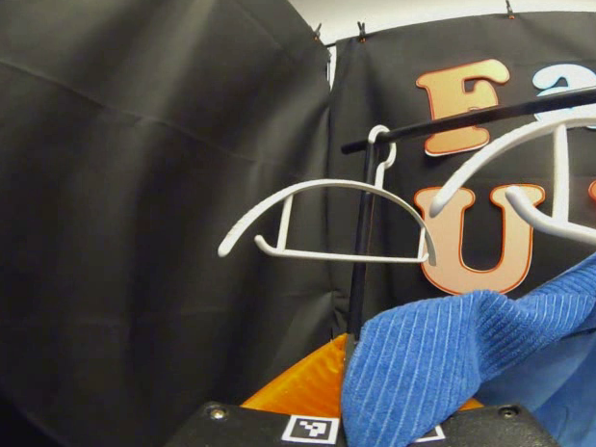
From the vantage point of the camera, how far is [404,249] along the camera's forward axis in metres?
0.77

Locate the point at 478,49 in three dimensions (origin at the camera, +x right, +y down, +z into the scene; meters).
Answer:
(0.480, -0.546, 0.614)

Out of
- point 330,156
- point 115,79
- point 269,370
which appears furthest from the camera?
point 330,156

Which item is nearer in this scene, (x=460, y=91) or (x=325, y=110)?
(x=460, y=91)

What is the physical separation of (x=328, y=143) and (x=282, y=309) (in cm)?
55.0

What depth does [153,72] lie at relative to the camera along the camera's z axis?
42.6 cm

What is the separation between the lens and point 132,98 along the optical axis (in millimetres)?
406

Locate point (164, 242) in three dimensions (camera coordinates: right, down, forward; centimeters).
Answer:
(-22.9, 4.1, 49.0)

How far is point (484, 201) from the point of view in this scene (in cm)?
61.6

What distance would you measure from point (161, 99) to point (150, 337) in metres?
0.45

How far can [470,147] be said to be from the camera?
62.7 cm

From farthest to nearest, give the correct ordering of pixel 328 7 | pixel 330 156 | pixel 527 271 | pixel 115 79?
1. pixel 328 7
2. pixel 330 156
3. pixel 527 271
4. pixel 115 79

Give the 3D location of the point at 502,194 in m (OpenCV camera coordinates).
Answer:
(0.462, -0.066, 0.587)

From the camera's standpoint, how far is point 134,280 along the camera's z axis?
1.440 ft

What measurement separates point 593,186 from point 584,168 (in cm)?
5.5

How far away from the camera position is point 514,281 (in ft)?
1.82

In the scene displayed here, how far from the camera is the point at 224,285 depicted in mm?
603

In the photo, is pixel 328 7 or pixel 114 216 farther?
pixel 328 7

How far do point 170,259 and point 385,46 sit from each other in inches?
35.75

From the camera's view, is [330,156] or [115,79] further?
[330,156]

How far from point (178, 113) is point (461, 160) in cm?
63.4

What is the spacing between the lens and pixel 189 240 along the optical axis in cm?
53.4

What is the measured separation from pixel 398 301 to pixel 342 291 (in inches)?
6.32
